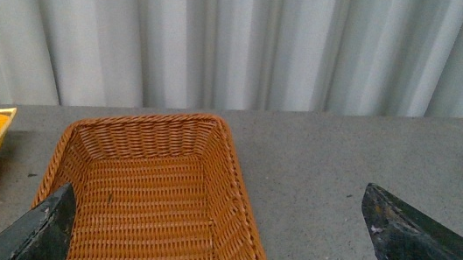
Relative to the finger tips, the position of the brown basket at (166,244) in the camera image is lower.
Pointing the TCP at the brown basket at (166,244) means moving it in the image down.
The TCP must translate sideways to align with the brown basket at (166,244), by 3 centimeters to the left.
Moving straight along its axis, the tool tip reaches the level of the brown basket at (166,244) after 20 centimeters.
